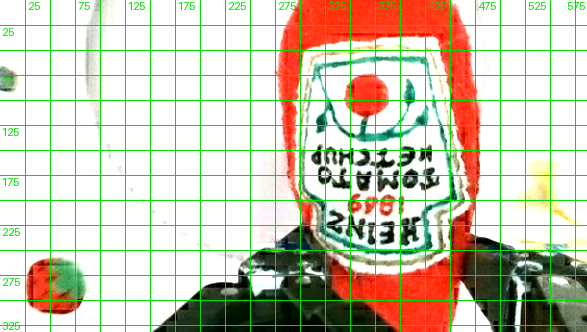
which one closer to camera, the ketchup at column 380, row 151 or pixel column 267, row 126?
Between the ketchup at column 380, row 151 and pixel column 267, row 126, the lens is nearest to the ketchup at column 380, row 151.
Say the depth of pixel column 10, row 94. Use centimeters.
Along the camera's viewing axis, pixel column 10, row 94 is 25.4 centimeters out.
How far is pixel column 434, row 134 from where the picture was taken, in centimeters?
Measured from the camera, pixel column 434, row 134 is 13.2 centimeters away.
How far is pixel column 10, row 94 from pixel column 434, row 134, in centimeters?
The real-world distance between pixel column 10, row 94 and pixel column 434, row 134 is approximately 24.9 centimeters.
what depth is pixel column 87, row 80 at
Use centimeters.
In camera coordinates, pixel column 87, row 80 has a depth of 25.3 centimeters.
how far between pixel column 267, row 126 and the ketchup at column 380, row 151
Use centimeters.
The segment joining pixel column 267, row 126 and the ketchup at column 380, row 151 has a length of 13.0 centimeters.
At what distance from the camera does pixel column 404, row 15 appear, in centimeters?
Along the camera's viewing axis, pixel column 404, row 15 is 12.6 centimeters out.
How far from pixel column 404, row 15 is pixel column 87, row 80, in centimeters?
Measured point to point, pixel column 87, row 80 and pixel column 404, row 15 are 20.2 centimeters apart.
